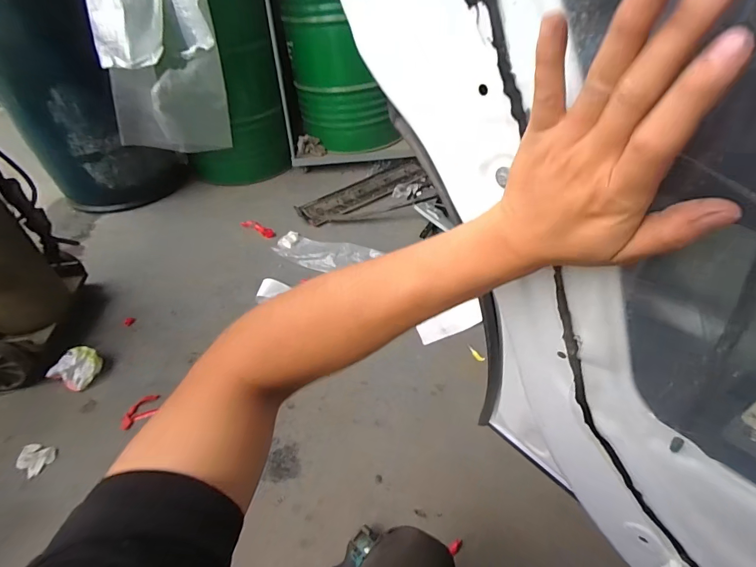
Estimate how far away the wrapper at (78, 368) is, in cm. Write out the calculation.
Opposite edges: (96, 350), (63, 384)
Actual size ≈ 13.9 cm
Size in the image = √((96 - 63)² + (384 - 350)²) = 47 px
Focal length ≈ 400 px
Distance from the camera = focal length × actual size / size in the image = 400 × 13.9 / 47 = 118.3 cm
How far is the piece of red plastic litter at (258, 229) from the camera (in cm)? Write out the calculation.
Opposite edges: (243, 221), (274, 237)
Actual size ≈ 15.0 cm
Size in the image = √((274 - 243)² + (237 - 221)²) = 35 px
Distance from the camera = focal length × actual size / size in the image = 400 × 15.0 / 35 = 171.4 cm
